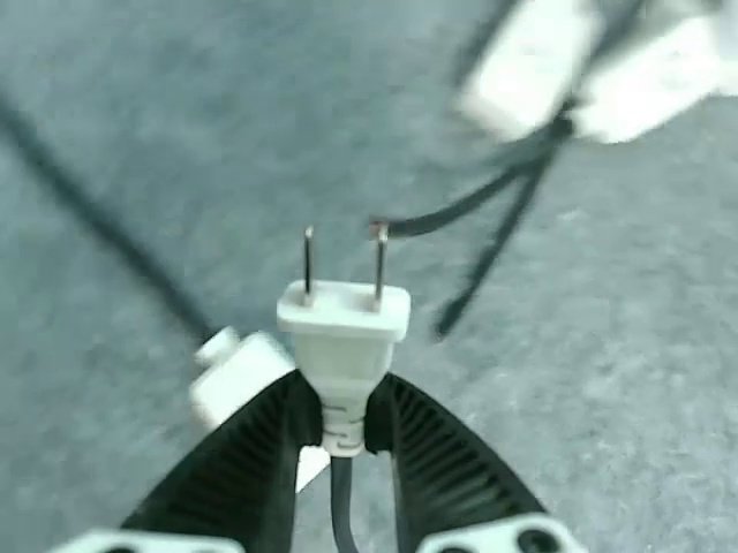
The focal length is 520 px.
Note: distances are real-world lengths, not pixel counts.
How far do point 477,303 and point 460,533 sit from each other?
5.05 inches

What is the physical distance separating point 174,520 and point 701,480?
21.7 cm

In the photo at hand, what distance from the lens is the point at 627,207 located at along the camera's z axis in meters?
0.212

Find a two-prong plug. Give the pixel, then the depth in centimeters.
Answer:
[344, 325], 10.4 centimeters

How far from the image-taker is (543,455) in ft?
0.660

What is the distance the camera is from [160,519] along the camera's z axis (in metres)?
0.079

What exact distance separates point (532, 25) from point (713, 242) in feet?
0.390

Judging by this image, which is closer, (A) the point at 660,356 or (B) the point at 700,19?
(B) the point at 700,19

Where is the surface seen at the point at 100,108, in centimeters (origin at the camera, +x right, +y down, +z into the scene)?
(-9.5, -5.7, 17.5)

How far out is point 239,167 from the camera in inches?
7.21

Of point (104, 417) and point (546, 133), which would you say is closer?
point (104, 417)

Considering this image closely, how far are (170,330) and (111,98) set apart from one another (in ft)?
0.264

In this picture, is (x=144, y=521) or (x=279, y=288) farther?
(x=279, y=288)

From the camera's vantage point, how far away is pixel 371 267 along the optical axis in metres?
0.191

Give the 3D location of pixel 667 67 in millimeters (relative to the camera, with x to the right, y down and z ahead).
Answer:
(103, -77, 190)

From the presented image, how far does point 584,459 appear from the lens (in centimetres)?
20.4

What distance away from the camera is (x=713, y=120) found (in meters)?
0.222

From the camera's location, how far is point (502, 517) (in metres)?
0.081
